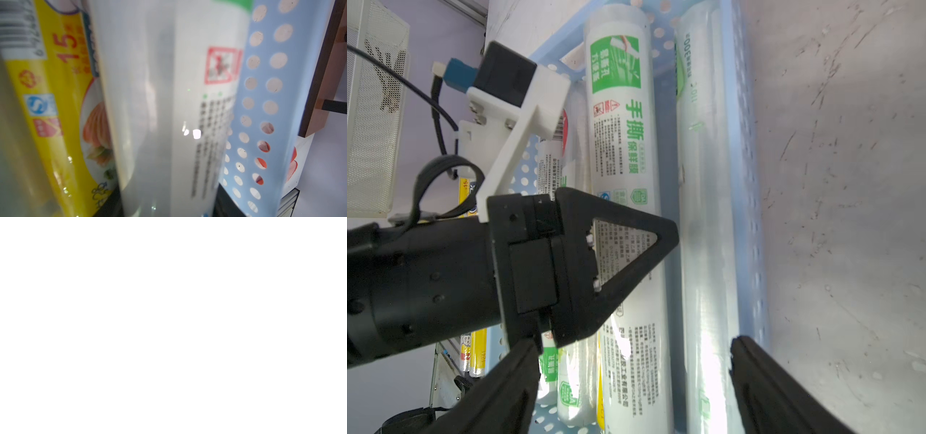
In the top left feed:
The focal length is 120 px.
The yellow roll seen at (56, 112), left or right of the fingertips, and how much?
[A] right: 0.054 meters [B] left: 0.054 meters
[B] left: 0.054 meters
